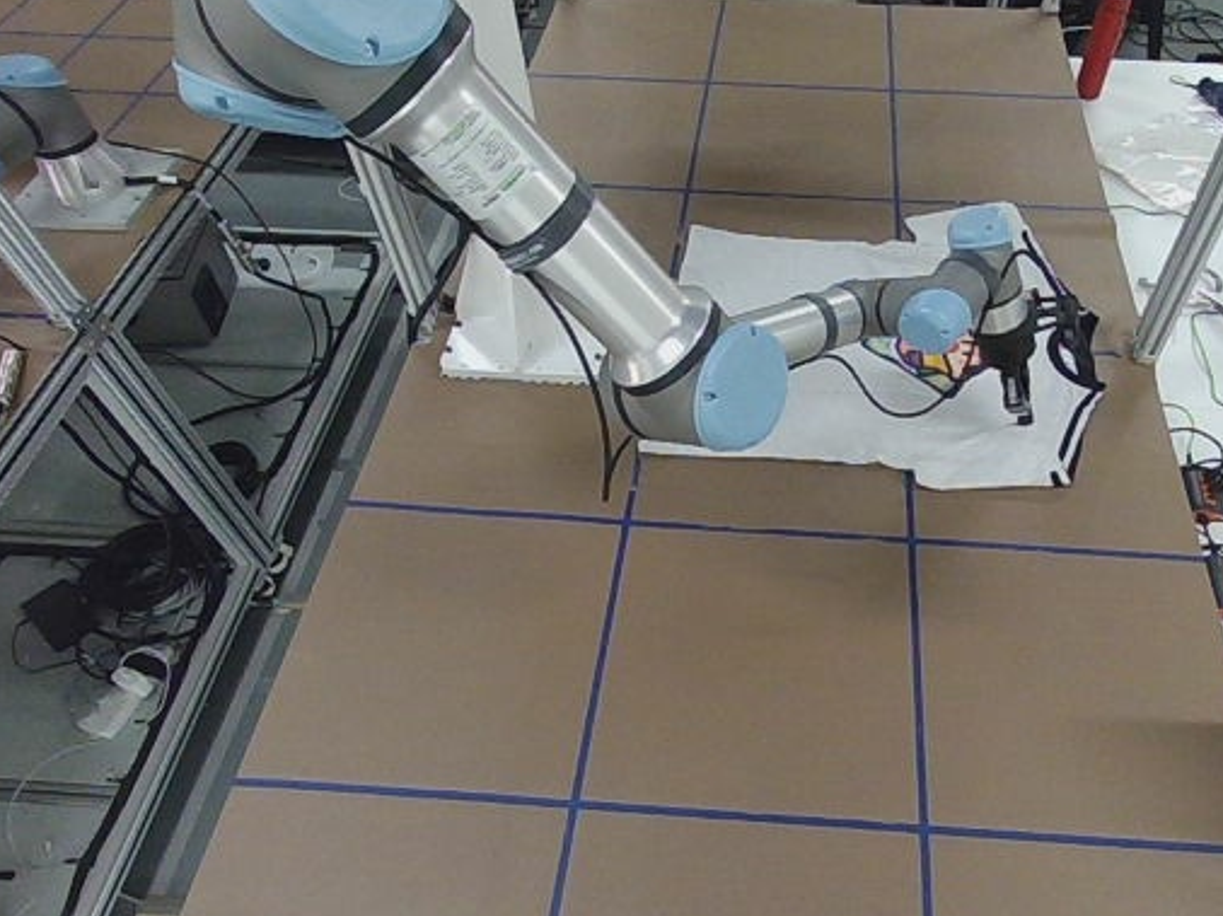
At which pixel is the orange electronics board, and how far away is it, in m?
(1209, 494), 1.380 m
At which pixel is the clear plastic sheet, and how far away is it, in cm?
(1166, 163), 196.0 cm
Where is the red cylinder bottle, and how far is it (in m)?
(1110, 27), 1.976 m
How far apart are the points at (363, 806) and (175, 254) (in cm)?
129.7
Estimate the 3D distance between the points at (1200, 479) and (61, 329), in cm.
188.0
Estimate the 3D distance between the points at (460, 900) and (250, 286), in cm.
234.6
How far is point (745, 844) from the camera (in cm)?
99.9
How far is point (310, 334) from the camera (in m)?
2.460
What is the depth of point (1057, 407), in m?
1.383
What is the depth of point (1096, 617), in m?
1.172
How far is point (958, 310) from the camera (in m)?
1.058
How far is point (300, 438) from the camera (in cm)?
230.4
